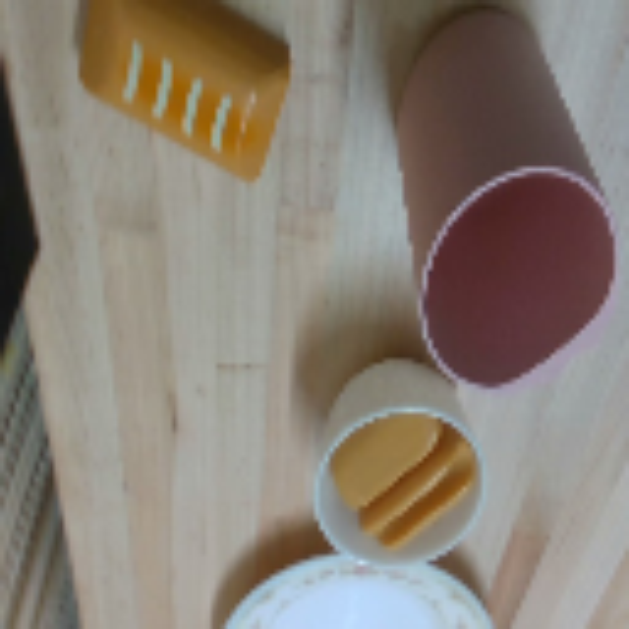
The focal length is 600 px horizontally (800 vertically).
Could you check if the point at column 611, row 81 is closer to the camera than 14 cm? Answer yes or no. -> No.
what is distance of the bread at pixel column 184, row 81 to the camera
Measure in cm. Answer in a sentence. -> The bread at pixel column 184, row 81 appears at a camera distance of 28.2 cm.
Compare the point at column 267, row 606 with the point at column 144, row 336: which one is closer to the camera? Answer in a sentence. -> For the point at column 267, row 606 versus the point at column 144, row 336, closer to the camera is the point at column 144, row 336.
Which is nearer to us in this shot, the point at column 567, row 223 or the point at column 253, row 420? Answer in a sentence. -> Between the point at column 567, row 223 and the point at column 253, row 420, the lens is nearest to the point at column 567, row 223.
